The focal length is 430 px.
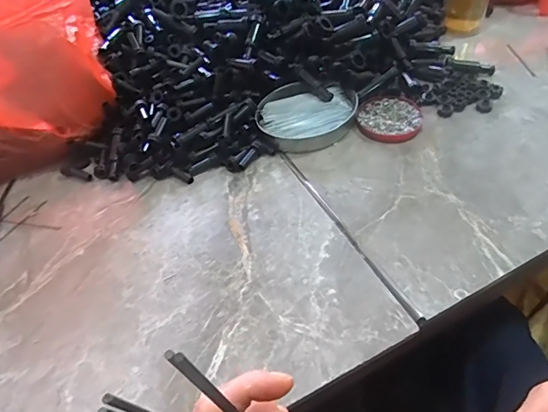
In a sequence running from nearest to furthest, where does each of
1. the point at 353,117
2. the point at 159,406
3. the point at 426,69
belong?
the point at 159,406 → the point at 353,117 → the point at 426,69

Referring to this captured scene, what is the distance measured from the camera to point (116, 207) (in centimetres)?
49.7

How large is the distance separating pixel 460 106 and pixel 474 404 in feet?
1.216

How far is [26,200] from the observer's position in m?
0.507

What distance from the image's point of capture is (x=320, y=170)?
0.512 meters

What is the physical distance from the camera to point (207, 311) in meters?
0.400

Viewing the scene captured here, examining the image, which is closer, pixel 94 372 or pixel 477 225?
pixel 94 372

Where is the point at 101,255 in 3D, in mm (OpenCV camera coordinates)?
(-179, 51, 447)

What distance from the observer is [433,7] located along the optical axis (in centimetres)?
71.1

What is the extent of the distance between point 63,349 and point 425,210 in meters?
0.379

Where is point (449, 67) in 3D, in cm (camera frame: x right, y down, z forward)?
(23.8, -18.8, 58.3)

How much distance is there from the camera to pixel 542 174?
0.473 meters

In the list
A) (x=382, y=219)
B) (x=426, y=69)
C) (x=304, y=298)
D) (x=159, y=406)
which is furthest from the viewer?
(x=426, y=69)

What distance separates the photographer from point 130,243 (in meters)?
0.456

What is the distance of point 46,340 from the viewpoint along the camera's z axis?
392 mm

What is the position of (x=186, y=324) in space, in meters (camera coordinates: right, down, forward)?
(-0.080, 0.109, 0.395)

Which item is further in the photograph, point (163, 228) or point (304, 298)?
point (163, 228)

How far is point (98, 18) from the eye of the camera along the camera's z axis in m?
0.626

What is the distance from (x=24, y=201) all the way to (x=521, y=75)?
66.5 centimetres

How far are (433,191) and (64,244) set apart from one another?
0.406m

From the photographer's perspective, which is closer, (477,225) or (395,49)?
(477,225)

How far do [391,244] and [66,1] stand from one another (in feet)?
1.547

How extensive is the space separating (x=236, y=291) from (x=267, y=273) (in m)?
0.035
